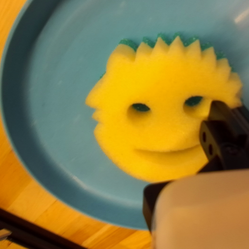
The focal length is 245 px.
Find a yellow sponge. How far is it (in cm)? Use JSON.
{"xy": [161, 85], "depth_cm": 14.5}
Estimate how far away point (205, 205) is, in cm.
6.9
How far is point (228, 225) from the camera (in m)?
0.063
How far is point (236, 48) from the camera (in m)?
0.171
